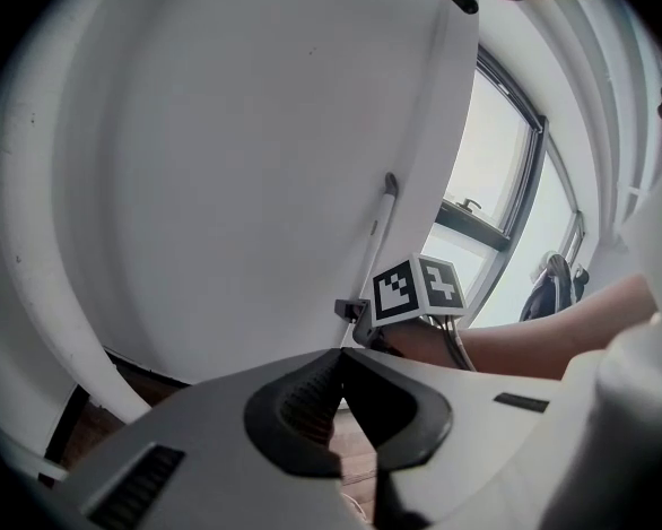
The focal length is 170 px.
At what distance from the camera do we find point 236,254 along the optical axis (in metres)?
0.299

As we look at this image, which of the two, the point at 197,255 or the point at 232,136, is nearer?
the point at 232,136

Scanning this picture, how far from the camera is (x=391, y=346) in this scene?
0.565 ft

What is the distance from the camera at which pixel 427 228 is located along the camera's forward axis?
0.304 m

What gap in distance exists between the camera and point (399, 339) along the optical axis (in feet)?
0.546

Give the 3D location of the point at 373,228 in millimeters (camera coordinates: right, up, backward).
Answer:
(77, 66, -300)

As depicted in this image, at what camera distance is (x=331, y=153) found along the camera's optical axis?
237mm

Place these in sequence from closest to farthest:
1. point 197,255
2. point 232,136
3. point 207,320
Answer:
1. point 232,136
2. point 197,255
3. point 207,320

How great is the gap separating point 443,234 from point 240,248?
82.3 centimetres

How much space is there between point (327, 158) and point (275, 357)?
0.502 meters

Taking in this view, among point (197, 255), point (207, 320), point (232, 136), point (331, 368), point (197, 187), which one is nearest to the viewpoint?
point (331, 368)

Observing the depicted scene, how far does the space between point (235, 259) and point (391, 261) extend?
30.6 centimetres

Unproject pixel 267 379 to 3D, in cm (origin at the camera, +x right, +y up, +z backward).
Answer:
(-2.9, -5.2, -6.7)

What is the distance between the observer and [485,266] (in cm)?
84.0

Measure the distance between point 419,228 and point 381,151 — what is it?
0.524 feet

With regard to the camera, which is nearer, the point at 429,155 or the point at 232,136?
the point at 232,136

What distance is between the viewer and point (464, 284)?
2.938 feet

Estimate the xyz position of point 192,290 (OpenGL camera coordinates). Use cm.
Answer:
(-30.9, -5.9, -32.2)

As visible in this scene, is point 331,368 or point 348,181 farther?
point 348,181

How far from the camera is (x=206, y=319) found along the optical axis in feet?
1.184

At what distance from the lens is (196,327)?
369 millimetres

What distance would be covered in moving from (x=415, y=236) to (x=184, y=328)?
0.607 meters

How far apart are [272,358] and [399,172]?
0.551 m
